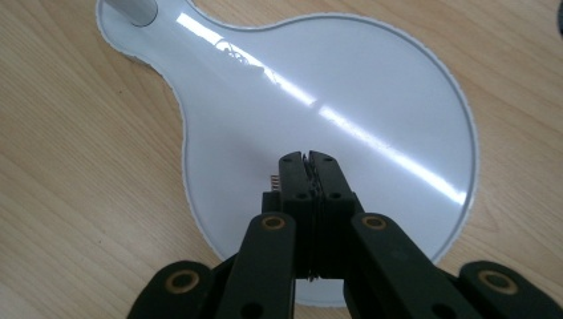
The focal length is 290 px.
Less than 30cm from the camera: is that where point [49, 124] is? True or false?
true
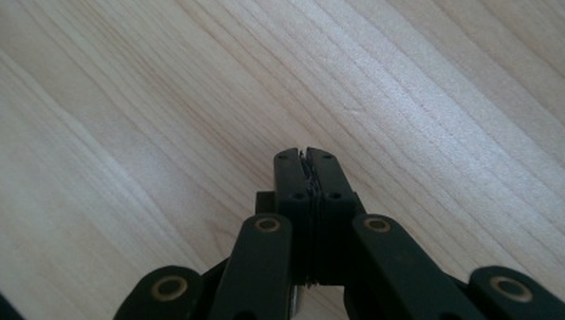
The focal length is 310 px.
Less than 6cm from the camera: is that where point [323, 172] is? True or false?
false
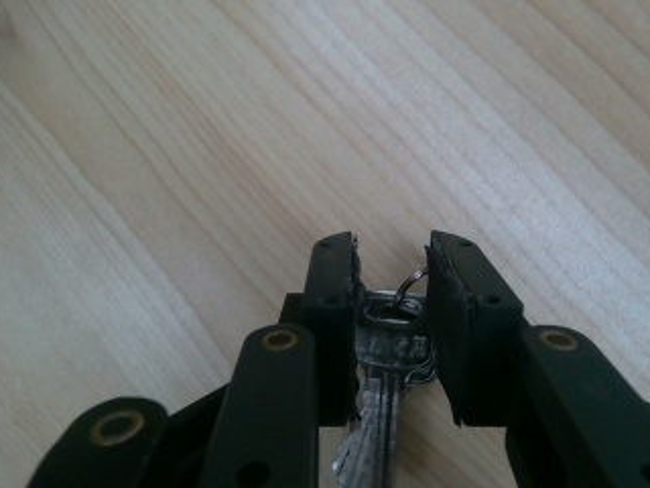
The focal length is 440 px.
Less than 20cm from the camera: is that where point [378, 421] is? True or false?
true
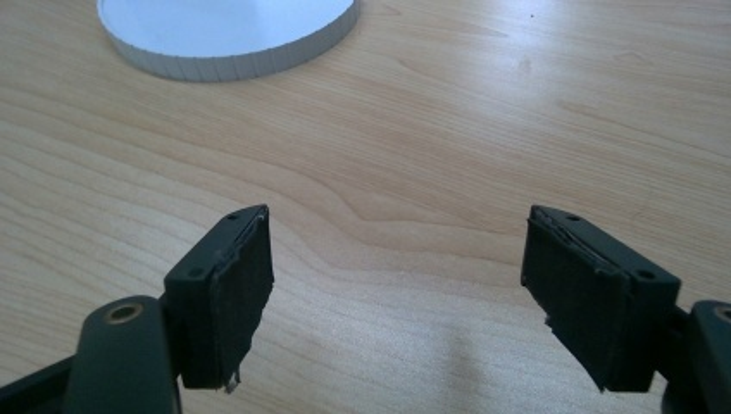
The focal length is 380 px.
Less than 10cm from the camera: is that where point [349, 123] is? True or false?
false
